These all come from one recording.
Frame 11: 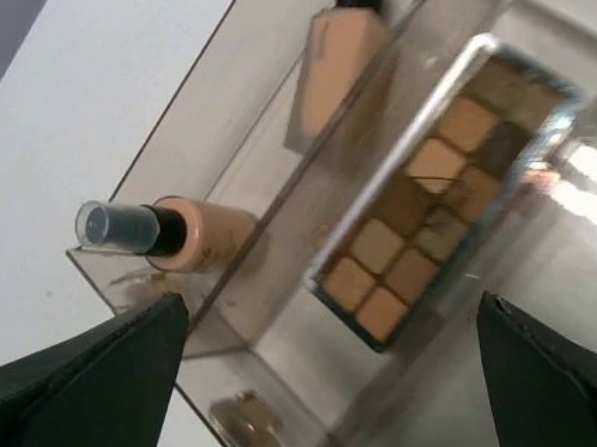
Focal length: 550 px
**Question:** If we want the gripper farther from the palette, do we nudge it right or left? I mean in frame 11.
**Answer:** Left

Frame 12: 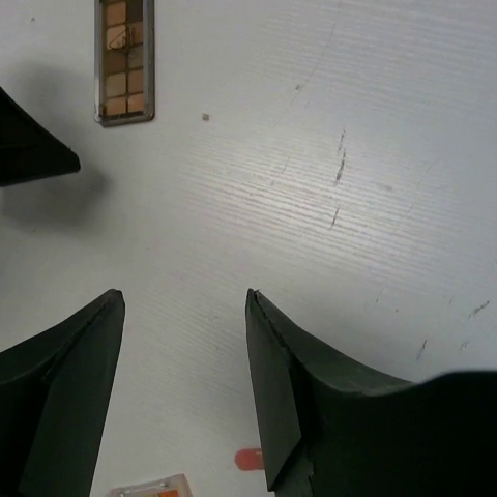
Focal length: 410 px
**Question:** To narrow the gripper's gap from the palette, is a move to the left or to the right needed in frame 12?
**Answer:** Left

